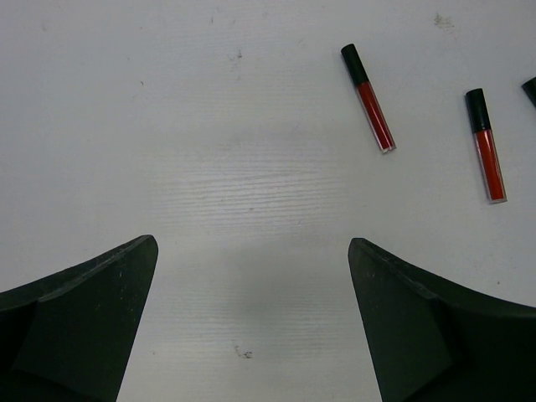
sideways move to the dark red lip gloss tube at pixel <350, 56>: Right: 3 in.
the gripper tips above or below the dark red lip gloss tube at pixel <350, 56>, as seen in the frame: Below.
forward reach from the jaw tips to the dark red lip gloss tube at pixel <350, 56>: 8 in.
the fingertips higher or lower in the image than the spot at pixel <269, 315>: Higher.
